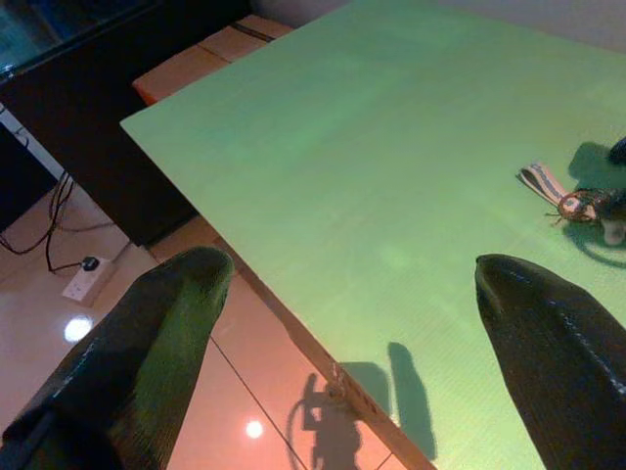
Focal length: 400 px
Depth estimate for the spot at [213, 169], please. It's roughly 40.8 cm from the lens.
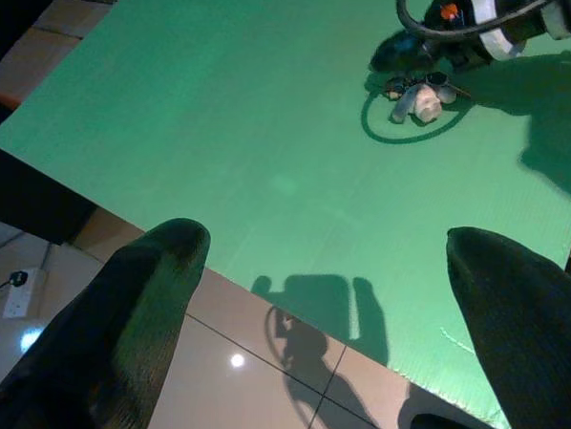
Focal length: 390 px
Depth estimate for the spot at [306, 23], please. It's roughly 41.7 cm from the lens.
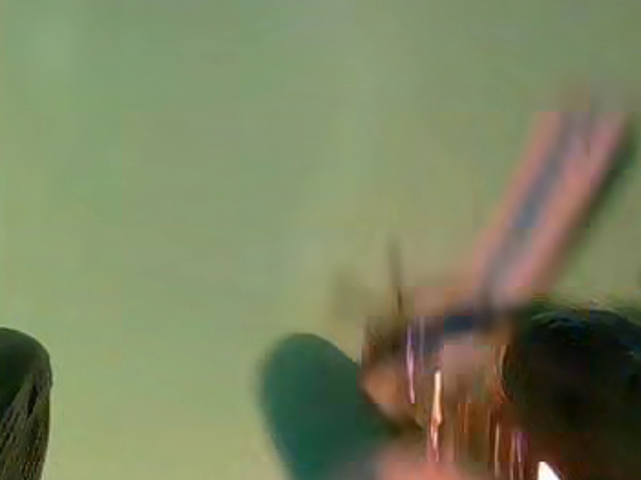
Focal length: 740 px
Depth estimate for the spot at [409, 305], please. It's roughly 13.0 cm from the lens.
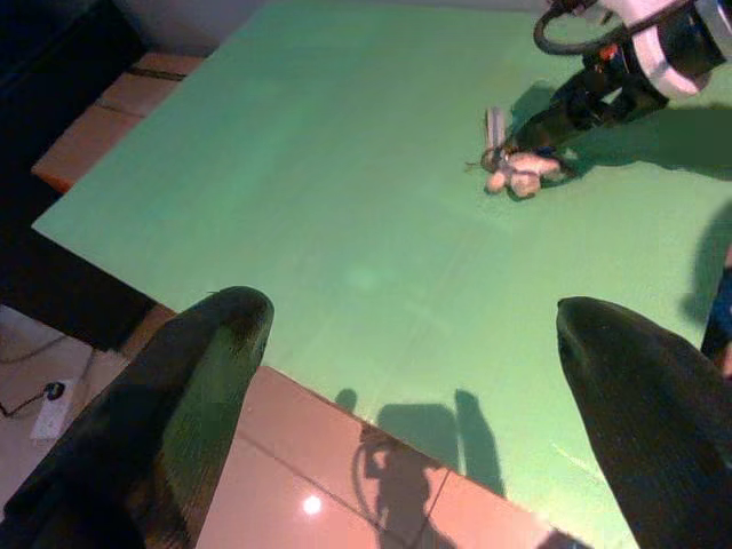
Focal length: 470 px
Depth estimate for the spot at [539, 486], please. It's roughly 26.3 cm from the lens.
